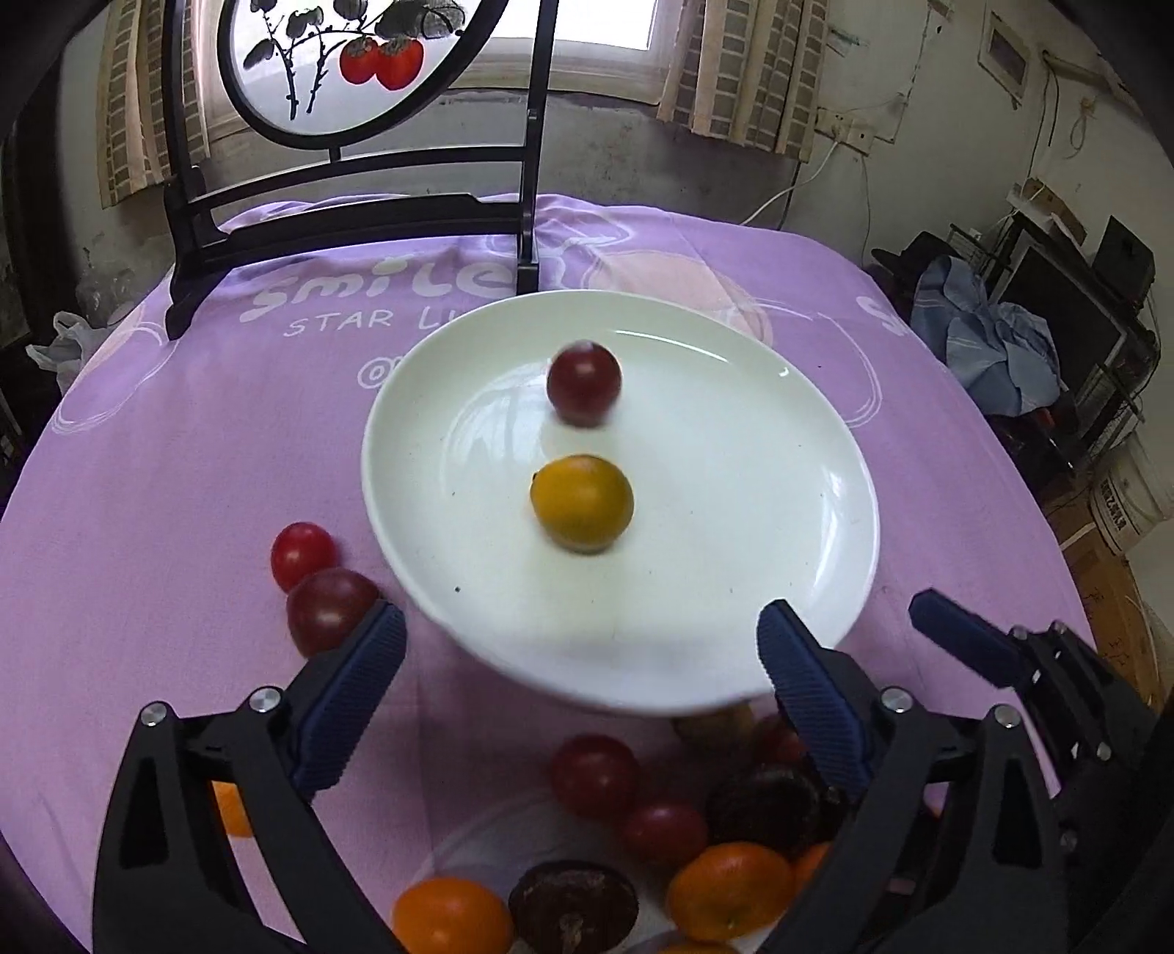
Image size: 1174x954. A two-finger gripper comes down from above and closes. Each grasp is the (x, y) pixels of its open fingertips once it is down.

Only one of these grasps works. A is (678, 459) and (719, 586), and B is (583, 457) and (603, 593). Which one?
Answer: B

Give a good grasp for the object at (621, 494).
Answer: [[495, 536], [657, 502]]

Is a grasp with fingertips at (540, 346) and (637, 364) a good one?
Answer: No

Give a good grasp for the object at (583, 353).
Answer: [[527, 393], [635, 409]]

